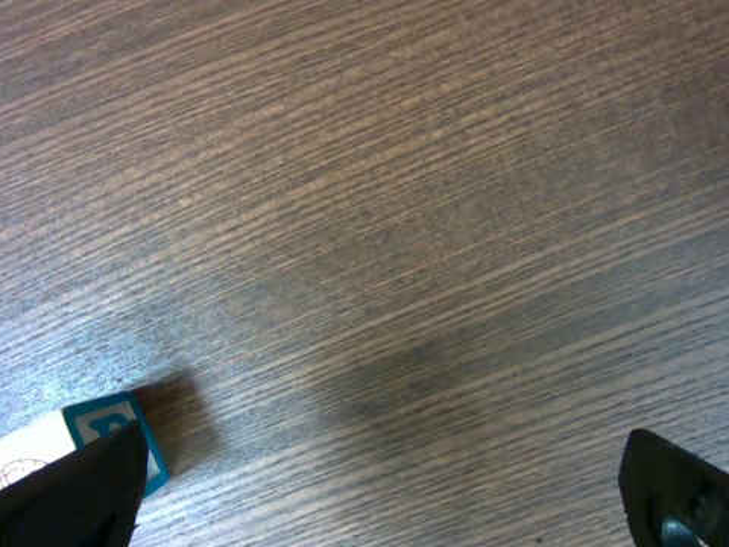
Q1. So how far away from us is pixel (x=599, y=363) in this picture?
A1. 13.4 centimetres.

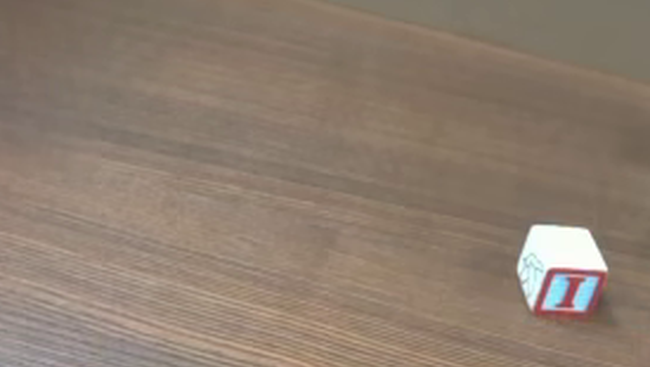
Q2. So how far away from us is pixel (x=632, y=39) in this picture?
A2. 57.5 centimetres.

